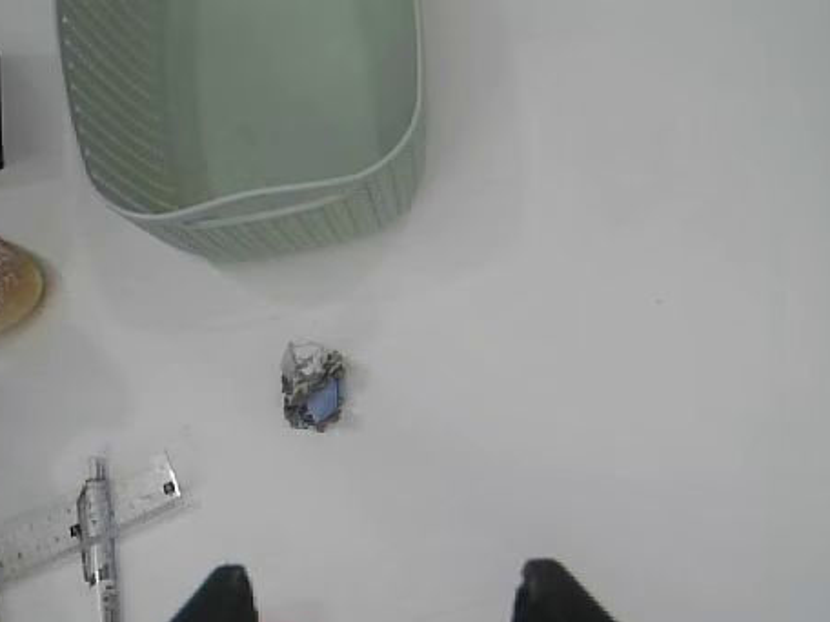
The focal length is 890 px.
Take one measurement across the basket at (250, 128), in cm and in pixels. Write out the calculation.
Physical size ≈ 15.2 cm
Opposite edges: (77, 130), (425, 130)
Size in the image = 425 − 77 = 348 px
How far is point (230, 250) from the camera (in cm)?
42.1
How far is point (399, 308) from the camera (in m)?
0.444
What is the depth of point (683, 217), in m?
0.430
